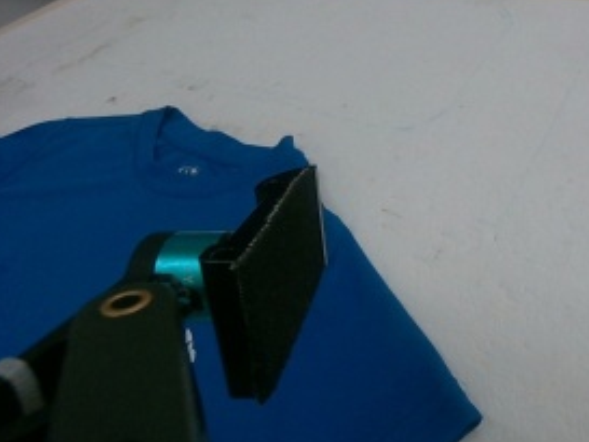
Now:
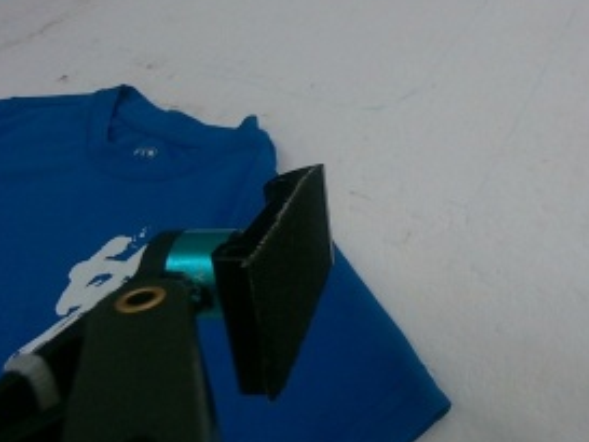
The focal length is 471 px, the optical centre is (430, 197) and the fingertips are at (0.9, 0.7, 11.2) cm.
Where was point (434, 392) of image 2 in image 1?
[465, 406]
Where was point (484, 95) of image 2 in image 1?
[511, 116]
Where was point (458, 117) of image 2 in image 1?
[486, 137]
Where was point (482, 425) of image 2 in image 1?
[512, 438]
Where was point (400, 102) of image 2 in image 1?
[429, 122]
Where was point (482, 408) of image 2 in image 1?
[512, 422]
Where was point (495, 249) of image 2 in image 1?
[522, 266]
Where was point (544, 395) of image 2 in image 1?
[572, 410]
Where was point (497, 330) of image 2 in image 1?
[525, 346]
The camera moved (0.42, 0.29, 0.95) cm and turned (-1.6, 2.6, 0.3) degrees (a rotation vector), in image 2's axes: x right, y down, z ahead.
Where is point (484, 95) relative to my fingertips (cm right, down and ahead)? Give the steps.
Same point in image 1: (511, 116)
Lens distortion: small
Without the rotation = (511, 116) rotated by (1.6, -2.6, -0.3) degrees = (489, 103)
Shift in y = 103 - 95 = 8 px, too small to triangulate
Estimated depth: about 29.5 cm
Right of the camera = (x - centre x) * depth / focal length = (484 - 430) * 29.5 / 471 = 3.4 cm
Down from the camera = (y - centre y) * depth / focal length = (95 - 197) * 29.5 / 471 = -6.4 cm
Offset = (right, down, depth) - fingertips = (3.4, -6.4, 29.5) - (0.9, 0.7, 11.2) = (2.5, -7.1, 18.3) cm
Is that point where the fingertips would close? no
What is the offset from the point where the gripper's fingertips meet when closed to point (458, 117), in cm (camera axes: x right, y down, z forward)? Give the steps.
Same point in image 1: (486, 137)
Lens distortion: small
Without the rotation = (486, 137) rotated by (1.6, -2.6, -0.3) degrees = (464, 124)
Shift in y = 124 - 117 = 7 px, too small to triangulate
Estimated depth: about 28.5 cm
Right of the camera = (x - centre x) * depth / focal length = (458 - 430) * 28.5 / 471 = 1.7 cm
Down from the camera = (y - centre y) * depth / focal length = (117 - 197) * 28.5 / 471 = -4.8 cm
Offset = (right, down, depth) - fingertips = (1.7, -4.8, 28.5) - (0.9, 0.7, 11.2) = (0.8, -5.5, 17.3) cm
Is that point where the fingertips would close? no
